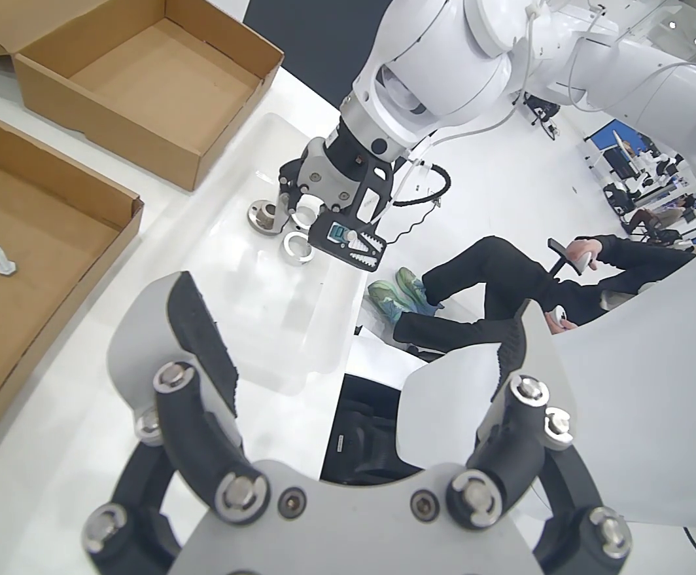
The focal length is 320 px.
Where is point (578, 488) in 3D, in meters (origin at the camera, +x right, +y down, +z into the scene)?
(0.055, 0.049, 0.070)

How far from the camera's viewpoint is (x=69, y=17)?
0.341 metres

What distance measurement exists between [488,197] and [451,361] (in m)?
2.663

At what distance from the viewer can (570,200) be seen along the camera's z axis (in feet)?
13.679

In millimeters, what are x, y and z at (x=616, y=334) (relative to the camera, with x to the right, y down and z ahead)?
(291, 51, 319)

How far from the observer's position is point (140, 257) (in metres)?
0.350

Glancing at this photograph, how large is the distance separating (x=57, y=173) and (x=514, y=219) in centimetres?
317.8

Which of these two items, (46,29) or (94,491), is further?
(46,29)

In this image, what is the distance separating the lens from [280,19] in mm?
978

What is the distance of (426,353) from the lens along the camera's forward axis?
4.527 ft

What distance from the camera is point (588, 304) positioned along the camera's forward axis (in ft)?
3.561

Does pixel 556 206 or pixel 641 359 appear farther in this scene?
pixel 556 206

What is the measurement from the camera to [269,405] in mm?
361

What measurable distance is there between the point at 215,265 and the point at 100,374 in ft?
0.538

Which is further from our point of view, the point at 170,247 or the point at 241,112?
the point at 241,112

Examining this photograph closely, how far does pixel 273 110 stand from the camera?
1.844ft

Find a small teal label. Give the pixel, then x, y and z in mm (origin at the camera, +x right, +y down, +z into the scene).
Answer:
(342, 234), at (-5, -46, 277)

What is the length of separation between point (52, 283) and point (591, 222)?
18.426ft
